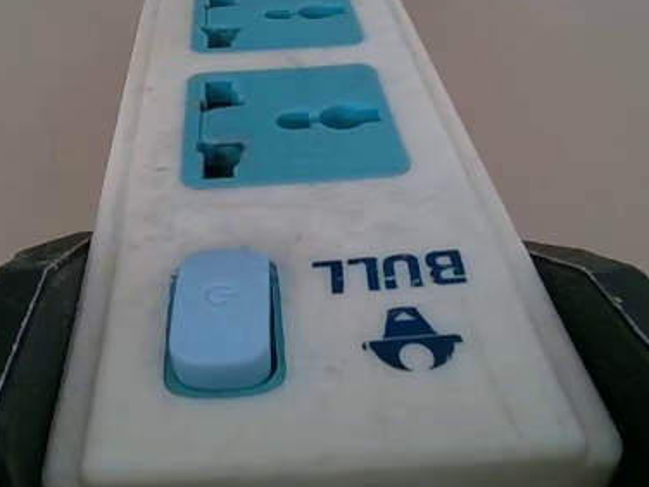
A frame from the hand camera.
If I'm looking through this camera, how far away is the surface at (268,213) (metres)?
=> About 0.090 m
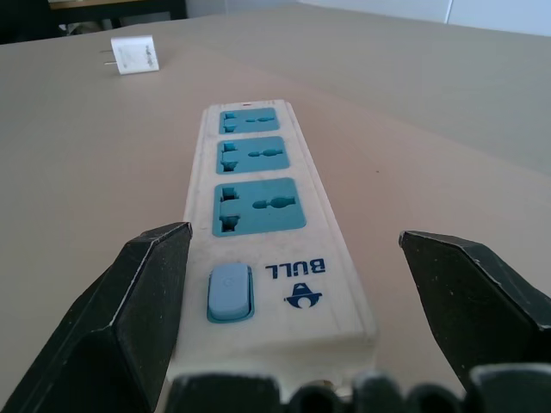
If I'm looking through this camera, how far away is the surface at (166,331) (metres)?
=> About 0.079 m
